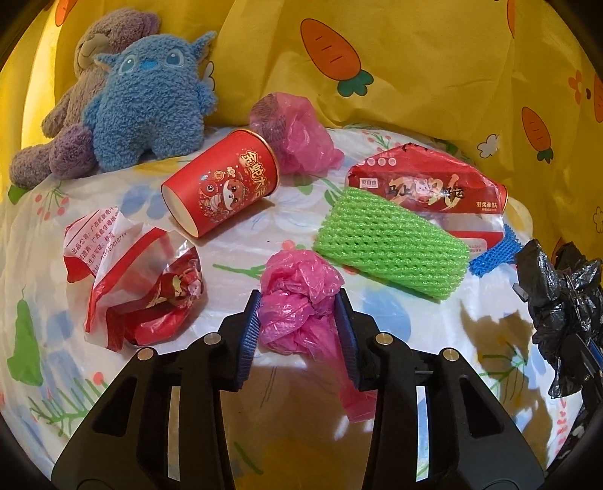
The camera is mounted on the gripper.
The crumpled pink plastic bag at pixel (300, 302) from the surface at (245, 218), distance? about 119 mm
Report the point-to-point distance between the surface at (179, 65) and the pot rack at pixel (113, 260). no pot rack in view
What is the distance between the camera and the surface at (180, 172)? about 152 mm
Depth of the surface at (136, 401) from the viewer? about 42 mm
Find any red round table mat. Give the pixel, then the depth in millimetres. not found
